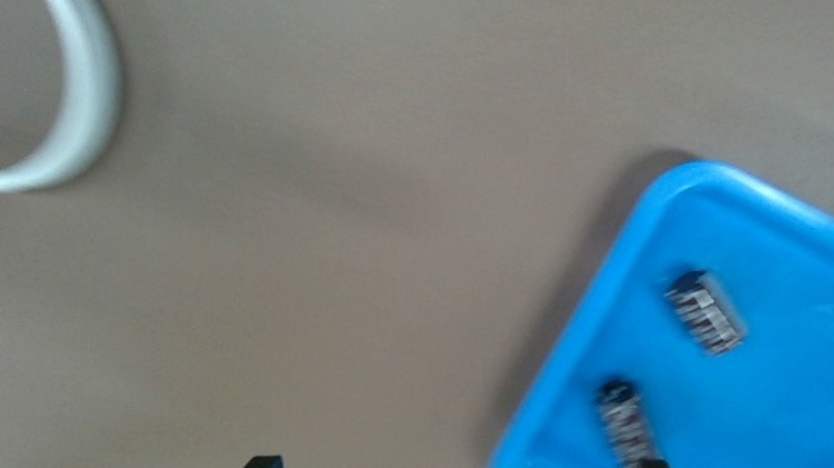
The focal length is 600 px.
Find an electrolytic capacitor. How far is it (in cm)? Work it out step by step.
Position in the image: (696, 296)
Opposite edges: (683, 276), (728, 350)
Size in pixels = √((728 - 683)² + (350 - 276)²) = 87 px
True size ≈ 5.2 cm
Depth = focal length × true size / size in pixels = 600 × 5.2 / 87 = 35.9 cm
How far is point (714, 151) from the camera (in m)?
0.35
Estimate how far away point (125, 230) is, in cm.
39.4
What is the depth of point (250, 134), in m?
0.37
